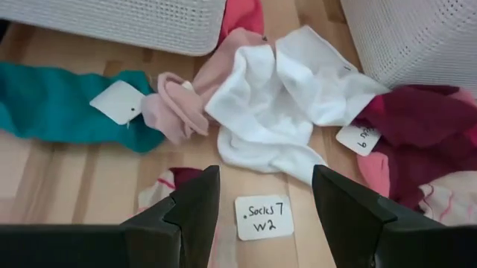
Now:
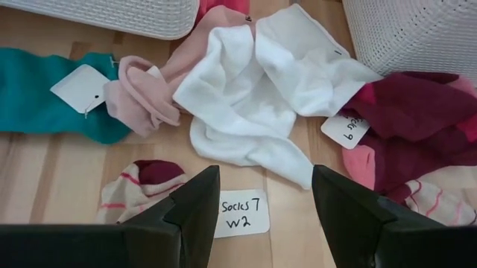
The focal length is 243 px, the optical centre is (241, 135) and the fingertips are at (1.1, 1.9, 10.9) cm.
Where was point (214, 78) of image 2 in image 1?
[241, 91]
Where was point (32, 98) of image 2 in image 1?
[73, 111]
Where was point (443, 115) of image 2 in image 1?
[448, 123]
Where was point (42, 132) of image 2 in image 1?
[85, 142]
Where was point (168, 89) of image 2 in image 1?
[200, 101]
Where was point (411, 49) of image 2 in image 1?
[415, 64]
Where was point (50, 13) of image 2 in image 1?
[90, 34]
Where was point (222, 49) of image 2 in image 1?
[247, 65]
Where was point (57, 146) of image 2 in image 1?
[95, 155]
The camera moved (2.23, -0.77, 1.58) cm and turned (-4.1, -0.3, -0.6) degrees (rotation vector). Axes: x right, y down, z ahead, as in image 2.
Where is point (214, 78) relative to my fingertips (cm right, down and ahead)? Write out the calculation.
In image 1: (241, 91)
Lens distortion: small
Corrected for the turn = (241, 91) rotated by (4.1, 0.3, 0.6) degrees = (243, 73)
Disparity in x = 243 - 214 = 29 px
Pixels from centre = 243 - 241 = 2 px
Depth = (focal length × move right - pixels from centre × move ahead) / disparity = (243 × 2.23 - 2 × 1.58) / 29 = (541.89 - 3.16) / 29 = 538.73 / 29 = 18.6 cm
Right of the camera = (x - centre x) × depth / focal length = (214 - 241) × 18.6 / 243 = -2.1 cm
Down from the camera = (y - centre y) × depth / focal length = (78 - 135) × 18.6 / 243 = -4.4 cm
Offset = (right, down, depth) - fingertips = (-2.1, -4.4, 18.6) - (1.1, 1.9, 10.9) = (-3.2, -6.3, 7.7) cm
Would closing now pinch that exact spot? no
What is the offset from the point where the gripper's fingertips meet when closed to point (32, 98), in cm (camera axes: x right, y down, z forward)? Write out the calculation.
In image 1: (73, 111)
Lens distortion: small
Corrected for the turn = (73, 111) rotated by (4.1, 0.3, 0.6) degrees = (74, 92)
Disparity in x = 74 - 32 = 42 px
Pixels from centre = 74 - 241 = -167 px
Depth = (focal length × move right - pixels from centre × move ahead) / disparity = (243 × 2.23 - (-167) × 1.58) / 42 = (541.89 - (-263.86)) / 42 = 805.75 / 42 = 19.2 cm
Right of the camera ≈ -16.8 cm
Down from the camera ≈ -3.0 cm
Offset = (right, down, depth) - fingertips = (-16.8, -3.0, 19.2) - (1.1, 1.9, 10.9) = (-17.9, -4.9, 8.3) cm
Would closing now pinch that exact spot? no
